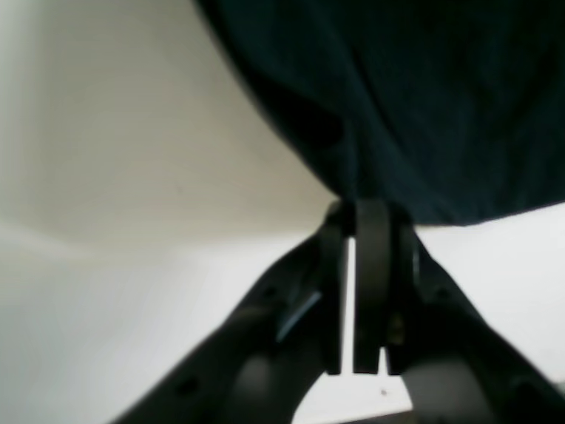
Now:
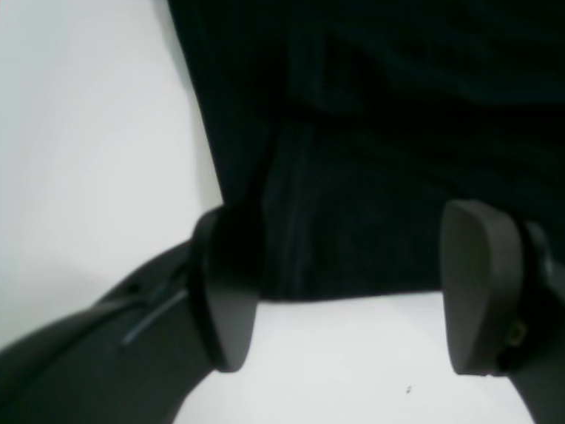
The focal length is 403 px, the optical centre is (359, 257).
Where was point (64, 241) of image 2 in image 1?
out of view
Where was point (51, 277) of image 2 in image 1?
out of view
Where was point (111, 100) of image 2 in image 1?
out of view
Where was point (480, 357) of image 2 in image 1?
on the gripper
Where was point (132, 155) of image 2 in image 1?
out of view
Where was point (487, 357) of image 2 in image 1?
on the gripper
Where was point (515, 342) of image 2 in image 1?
on the gripper
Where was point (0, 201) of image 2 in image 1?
out of view
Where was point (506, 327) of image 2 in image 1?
on the gripper
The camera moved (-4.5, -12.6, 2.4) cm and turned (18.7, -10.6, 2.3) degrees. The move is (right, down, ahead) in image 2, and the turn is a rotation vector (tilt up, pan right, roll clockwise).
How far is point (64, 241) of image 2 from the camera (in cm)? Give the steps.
In image 1: out of view, so can't triangulate
Depth ≈ 22.5 cm
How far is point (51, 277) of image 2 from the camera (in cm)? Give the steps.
In image 1: out of view, so can't triangulate
Depth ≈ 22.0 cm
